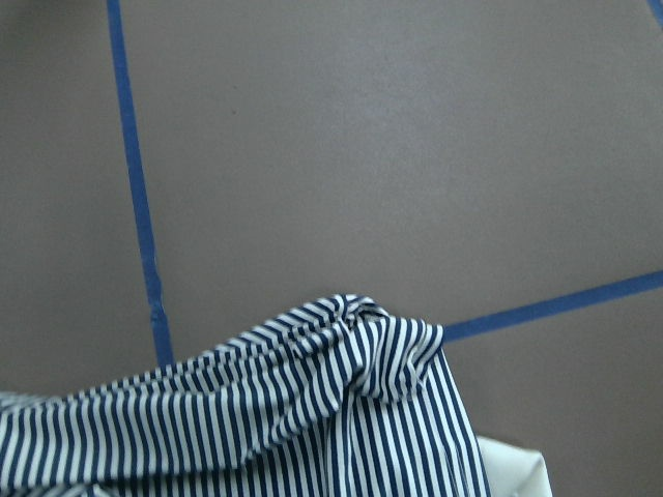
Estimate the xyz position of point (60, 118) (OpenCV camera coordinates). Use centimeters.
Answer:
(-19.4, -9.2, 34.1)

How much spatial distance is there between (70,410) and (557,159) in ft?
1.101

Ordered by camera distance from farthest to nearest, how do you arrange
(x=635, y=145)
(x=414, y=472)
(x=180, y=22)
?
(x=180, y=22) > (x=635, y=145) > (x=414, y=472)

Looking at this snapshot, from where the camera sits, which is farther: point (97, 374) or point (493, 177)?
point (493, 177)

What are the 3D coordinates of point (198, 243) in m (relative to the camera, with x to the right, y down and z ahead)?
(-0.087, -0.002, 0.309)

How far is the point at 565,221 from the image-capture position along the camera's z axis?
0.308 m

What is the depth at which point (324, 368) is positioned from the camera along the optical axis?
0.834 feet

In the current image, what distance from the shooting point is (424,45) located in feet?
1.157

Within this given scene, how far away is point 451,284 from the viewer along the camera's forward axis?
11.71 inches

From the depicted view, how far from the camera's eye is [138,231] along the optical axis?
313 millimetres

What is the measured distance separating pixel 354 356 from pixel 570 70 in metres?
0.260

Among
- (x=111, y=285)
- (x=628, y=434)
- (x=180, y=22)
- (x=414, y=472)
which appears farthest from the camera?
(x=180, y=22)

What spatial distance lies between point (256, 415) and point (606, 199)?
10.12 inches

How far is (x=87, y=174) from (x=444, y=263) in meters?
0.247

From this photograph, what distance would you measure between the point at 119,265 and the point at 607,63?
36.6 centimetres

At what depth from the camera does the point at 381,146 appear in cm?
32.8

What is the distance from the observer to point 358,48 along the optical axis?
0.354 metres

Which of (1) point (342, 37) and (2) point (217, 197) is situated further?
(1) point (342, 37)

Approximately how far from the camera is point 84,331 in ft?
0.963

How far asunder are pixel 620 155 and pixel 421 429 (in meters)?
0.226

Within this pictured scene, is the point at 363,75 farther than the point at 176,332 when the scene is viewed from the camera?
Yes

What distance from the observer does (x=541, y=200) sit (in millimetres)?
313

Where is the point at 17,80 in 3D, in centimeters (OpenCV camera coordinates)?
(-23.3, -12.3, 35.2)
